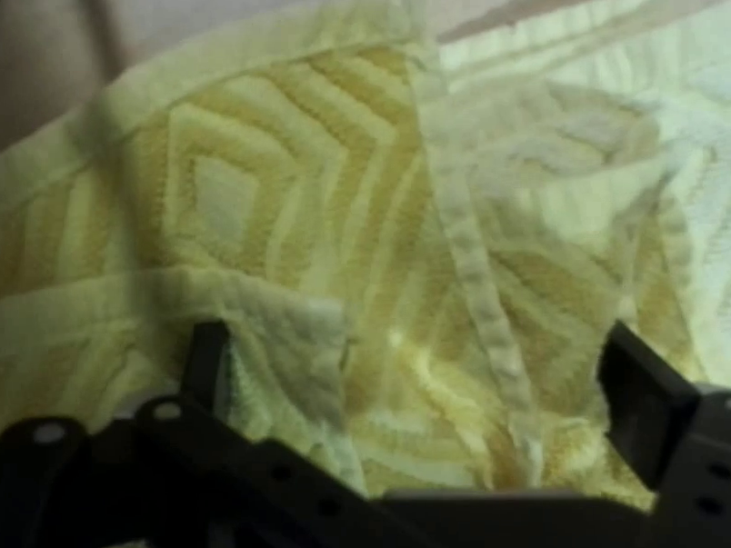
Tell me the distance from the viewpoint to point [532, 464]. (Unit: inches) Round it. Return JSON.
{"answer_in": 6}
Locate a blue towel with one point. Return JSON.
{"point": null}
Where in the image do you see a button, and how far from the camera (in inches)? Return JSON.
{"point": null, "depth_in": null}
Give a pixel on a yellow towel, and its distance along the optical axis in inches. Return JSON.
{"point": [282, 190], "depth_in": 6}
